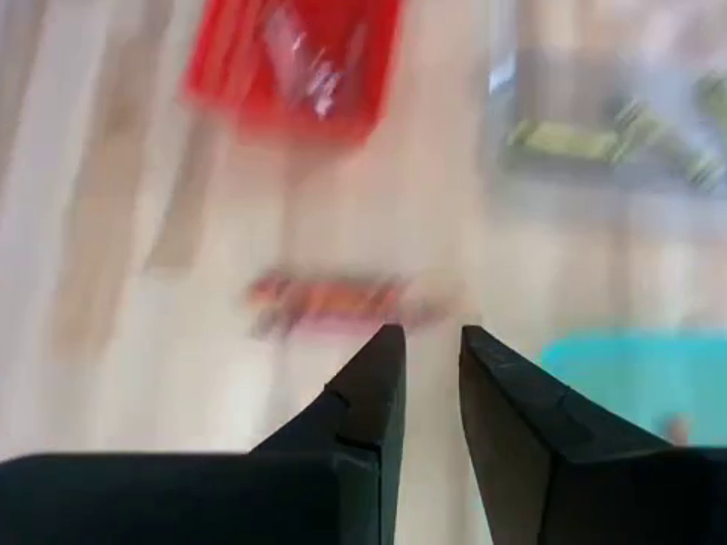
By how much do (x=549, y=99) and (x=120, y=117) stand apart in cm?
29.6

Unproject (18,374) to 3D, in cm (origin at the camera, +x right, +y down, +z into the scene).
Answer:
(-20.5, 6.1, 30.4)

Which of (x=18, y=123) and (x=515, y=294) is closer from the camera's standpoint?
(x=515, y=294)

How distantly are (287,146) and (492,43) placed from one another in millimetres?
167

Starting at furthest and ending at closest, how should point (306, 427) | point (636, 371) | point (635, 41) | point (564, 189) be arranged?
point (635, 41) > point (564, 189) > point (636, 371) > point (306, 427)

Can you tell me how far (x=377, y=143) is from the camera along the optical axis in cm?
33.3

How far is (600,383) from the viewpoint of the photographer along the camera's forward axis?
29.3 cm

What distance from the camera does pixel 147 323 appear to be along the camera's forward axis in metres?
0.31

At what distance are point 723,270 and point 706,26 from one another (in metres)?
0.19

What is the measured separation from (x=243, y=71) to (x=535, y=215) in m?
0.21

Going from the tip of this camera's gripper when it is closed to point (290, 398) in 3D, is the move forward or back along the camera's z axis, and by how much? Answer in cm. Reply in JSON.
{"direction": "forward", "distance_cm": 18.8}

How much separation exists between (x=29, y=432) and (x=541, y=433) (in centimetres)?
32.7

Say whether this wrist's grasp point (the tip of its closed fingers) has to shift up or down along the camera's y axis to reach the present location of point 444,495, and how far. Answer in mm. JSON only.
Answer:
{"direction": "down", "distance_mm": 111}

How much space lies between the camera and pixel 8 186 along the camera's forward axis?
1.088 ft

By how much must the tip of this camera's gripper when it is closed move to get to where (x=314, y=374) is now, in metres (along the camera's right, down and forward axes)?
(-0.047, 0.044, 0.191)

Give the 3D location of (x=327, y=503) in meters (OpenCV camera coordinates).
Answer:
(-0.002, 0.016, 0.034)

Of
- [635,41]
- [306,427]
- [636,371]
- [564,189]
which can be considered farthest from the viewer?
[635,41]

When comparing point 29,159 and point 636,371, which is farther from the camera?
point 29,159

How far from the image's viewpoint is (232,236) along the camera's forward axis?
1.053ft

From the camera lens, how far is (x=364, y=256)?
315 mm

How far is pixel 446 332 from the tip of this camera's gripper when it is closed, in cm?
19.8

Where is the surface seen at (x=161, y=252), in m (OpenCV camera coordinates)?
(-0.128, -0.013, 0.319)

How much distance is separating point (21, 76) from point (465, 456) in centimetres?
38.8

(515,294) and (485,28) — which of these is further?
(485,28)

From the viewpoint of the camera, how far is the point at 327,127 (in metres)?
0.33

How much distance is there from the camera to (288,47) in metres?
0.34

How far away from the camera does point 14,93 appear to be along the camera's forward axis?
347mm
